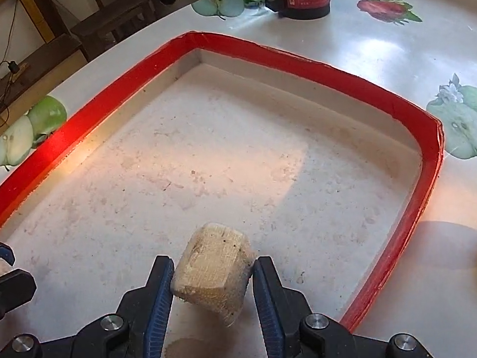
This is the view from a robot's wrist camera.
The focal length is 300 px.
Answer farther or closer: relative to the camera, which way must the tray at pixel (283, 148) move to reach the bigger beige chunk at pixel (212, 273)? closer
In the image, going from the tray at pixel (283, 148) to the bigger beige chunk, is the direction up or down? down
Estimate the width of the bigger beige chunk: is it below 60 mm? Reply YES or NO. YES
